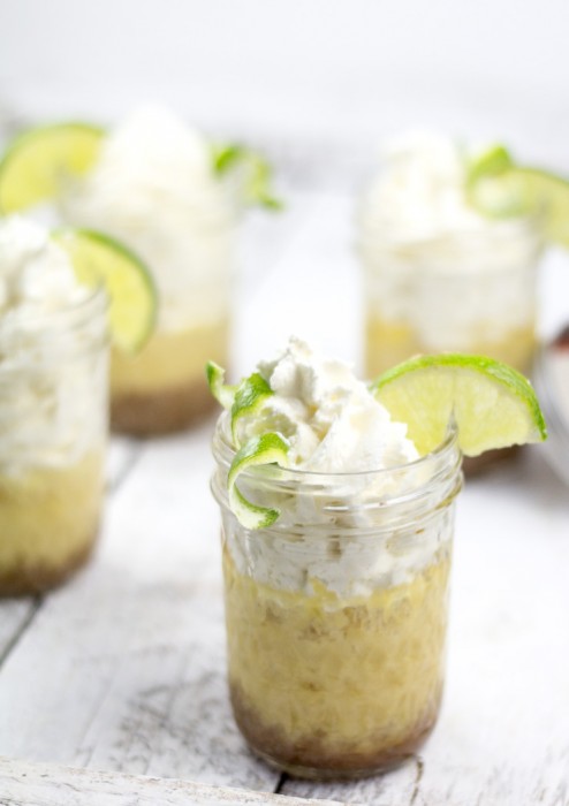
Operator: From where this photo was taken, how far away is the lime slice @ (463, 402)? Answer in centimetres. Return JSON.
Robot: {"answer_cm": 51.8}
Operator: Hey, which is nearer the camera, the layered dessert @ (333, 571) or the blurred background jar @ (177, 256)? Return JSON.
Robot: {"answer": "layered dessert"}
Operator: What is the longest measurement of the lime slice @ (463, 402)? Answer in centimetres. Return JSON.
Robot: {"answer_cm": 4.7}
